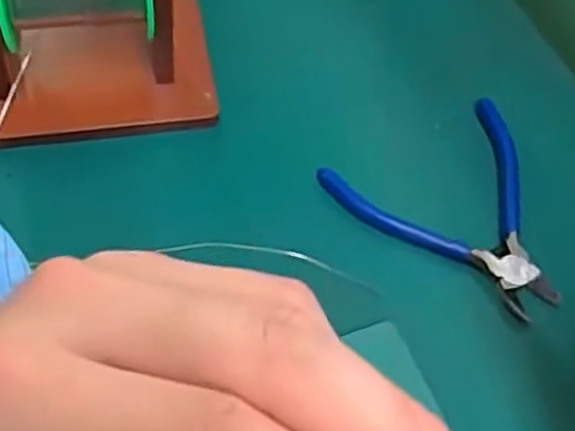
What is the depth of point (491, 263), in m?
0.364
